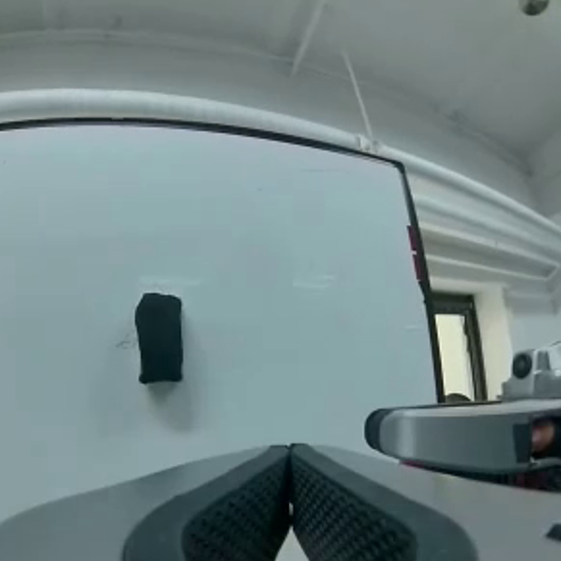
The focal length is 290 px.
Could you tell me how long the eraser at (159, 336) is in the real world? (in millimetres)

115mm.

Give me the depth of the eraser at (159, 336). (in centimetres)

35.3cm.

